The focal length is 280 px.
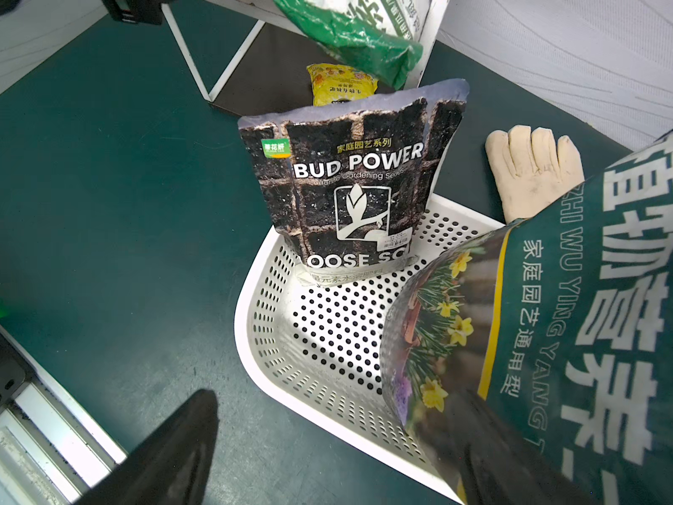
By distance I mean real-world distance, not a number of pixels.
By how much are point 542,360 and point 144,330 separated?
15.60 inches

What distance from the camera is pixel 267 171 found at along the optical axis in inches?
8.95

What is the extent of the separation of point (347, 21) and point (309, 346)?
309 mm

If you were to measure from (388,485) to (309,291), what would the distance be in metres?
0.219

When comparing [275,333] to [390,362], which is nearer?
[390,362]

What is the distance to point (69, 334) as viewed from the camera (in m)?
0.334

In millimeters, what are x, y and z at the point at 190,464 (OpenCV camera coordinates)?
(-41, 55, 79)

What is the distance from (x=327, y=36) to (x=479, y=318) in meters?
0.233

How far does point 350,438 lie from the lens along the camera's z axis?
0.803 ft

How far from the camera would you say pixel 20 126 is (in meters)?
0.413

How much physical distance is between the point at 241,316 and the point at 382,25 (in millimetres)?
269

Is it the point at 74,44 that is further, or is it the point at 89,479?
the point at 74,44

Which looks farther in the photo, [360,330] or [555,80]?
[555,80]

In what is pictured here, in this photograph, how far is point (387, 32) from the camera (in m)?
0.233

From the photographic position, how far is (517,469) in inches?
2.60

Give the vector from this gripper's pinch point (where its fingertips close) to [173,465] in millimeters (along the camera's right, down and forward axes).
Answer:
(-38, 1, -26)

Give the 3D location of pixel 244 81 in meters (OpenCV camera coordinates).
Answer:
(-0.155, -0.268, 0.464)

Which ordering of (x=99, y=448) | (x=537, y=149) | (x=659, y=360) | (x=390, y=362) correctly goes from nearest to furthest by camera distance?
(x=659, y=360), (x=390, y=362), (x=99, y=448), (x=537, y=149)

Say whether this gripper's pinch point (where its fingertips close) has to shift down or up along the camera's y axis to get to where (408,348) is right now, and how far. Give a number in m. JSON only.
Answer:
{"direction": "down", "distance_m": 0.028}

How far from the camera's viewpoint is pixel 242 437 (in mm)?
318

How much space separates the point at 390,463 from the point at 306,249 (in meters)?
0.195

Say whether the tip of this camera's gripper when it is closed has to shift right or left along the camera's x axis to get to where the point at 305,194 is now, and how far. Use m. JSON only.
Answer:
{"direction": "left", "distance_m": 0.025}

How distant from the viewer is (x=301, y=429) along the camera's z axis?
325mm

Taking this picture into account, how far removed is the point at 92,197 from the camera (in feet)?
1.274

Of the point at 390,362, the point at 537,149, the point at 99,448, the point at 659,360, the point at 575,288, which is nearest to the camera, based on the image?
the point at 659,360

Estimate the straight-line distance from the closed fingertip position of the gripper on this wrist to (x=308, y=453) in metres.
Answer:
0.275

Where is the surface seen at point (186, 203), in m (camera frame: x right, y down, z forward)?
(-0.214, -0.066, 0.396)
